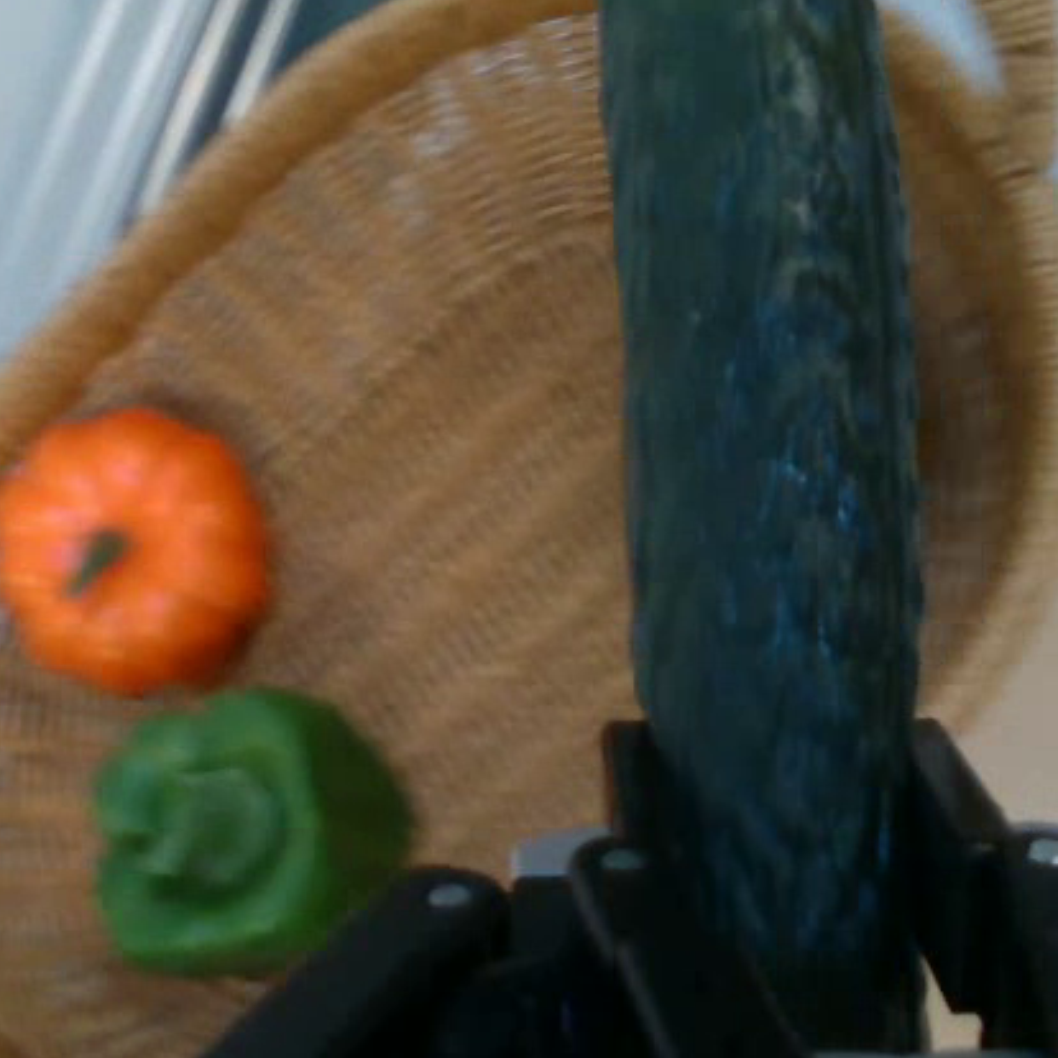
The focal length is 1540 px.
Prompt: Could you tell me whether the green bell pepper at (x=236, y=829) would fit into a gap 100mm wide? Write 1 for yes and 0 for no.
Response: 1

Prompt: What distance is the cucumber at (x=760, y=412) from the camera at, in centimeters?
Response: around 15.7cm

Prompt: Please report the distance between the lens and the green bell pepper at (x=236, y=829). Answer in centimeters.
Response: around 38.2cm

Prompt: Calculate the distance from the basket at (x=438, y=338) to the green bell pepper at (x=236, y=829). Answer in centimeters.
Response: around 17.0cm

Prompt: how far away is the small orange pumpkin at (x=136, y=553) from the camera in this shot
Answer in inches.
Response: around 16.9in

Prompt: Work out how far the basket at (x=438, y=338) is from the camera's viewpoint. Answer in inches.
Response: around 18.7in

